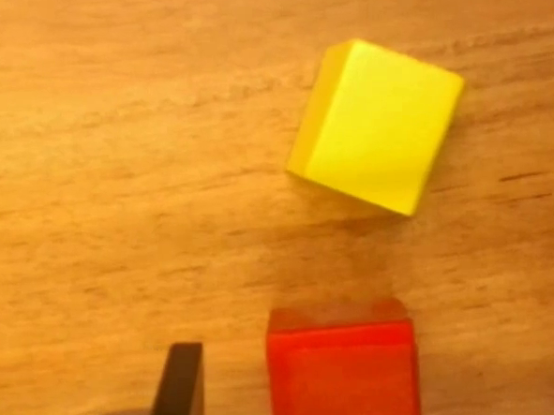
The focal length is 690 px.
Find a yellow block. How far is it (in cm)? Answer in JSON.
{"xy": [379, 129], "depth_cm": 16.1}
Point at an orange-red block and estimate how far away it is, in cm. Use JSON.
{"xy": [349, 396], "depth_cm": 17.2}
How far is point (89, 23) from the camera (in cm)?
18.7
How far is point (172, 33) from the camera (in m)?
0.186
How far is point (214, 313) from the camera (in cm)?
20.1
